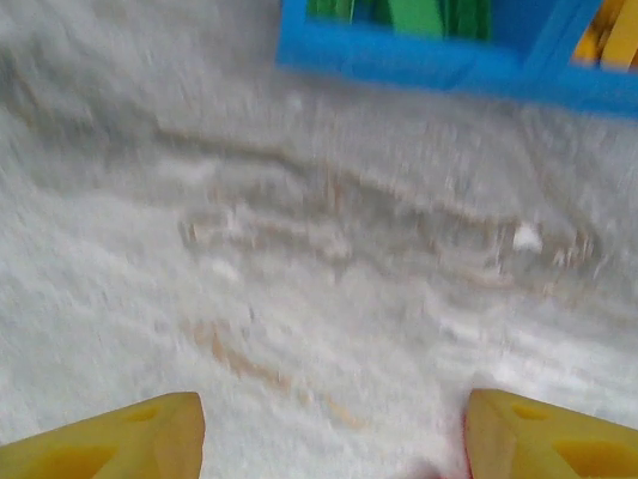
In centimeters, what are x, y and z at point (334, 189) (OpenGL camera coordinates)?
(1.0, 3.1, -29.8)

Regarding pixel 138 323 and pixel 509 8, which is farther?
pixel 509 8

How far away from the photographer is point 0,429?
24.5cm

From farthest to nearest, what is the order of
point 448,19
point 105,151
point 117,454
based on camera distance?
point 448,19 → point 105,151 → point 117,454

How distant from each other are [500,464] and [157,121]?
0.883ft

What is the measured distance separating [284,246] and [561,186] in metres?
0.201

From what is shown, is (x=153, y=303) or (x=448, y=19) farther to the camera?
(x=448, y=19)

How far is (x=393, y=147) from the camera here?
30.9 centimetres

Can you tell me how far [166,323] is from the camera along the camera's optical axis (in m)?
0.268

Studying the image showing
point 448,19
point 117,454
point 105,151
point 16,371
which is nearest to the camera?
point 117,454

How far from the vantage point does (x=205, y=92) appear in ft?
0.964

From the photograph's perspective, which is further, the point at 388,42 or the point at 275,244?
the point at 275,244

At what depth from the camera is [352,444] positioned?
0.274 meters

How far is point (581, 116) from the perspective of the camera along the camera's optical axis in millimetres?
339

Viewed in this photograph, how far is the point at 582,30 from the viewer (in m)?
0.252

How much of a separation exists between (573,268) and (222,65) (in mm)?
271

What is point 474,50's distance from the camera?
0.265 meters

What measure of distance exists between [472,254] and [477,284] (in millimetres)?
20

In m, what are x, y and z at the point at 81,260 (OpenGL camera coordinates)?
(-0.134, -0.012, -0.266)

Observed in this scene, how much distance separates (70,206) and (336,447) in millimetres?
207

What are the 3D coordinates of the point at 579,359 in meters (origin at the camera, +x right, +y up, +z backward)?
(0.174, -0.080, -0.308)

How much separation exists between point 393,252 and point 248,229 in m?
0.092

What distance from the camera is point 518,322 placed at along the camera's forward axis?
0.999 feet
